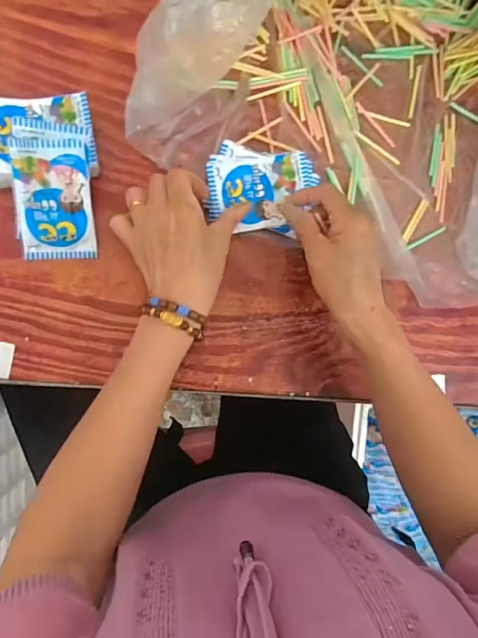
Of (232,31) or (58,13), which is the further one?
(58,13)

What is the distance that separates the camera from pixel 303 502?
34.2cm

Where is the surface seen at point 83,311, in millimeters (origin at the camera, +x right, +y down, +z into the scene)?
(-149, -7, 393)

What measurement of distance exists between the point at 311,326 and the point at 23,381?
0.930 feet

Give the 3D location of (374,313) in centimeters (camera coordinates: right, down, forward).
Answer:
(11.2, -0.4, 34.8)

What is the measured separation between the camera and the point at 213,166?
0.39m

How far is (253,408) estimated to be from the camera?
551mm

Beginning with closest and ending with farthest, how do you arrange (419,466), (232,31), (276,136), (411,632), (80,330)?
1. (411,632)
2. (232,31)
3. (419,466)
4. (80,330)
5. (276,136)

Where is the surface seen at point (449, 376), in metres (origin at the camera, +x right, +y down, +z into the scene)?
(0.228, 0.062, 0.458)

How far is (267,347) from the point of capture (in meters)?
0.42

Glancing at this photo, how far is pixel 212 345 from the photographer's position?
413 mm

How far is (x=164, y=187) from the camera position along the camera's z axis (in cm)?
36.1

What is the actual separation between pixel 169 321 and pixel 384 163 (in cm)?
29.7

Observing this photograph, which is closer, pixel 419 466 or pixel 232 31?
pixel 232 31

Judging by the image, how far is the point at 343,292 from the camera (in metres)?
0.35

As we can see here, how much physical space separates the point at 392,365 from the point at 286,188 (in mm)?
200

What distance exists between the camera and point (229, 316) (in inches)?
16.39

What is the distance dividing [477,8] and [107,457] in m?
0.61

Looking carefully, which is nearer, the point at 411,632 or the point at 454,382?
the point at 411,632

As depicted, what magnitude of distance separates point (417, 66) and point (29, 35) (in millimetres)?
413

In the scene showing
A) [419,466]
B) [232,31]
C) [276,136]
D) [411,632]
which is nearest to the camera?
[411,632]

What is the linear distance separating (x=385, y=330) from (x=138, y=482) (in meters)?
0.24

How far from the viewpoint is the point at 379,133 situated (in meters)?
0.46
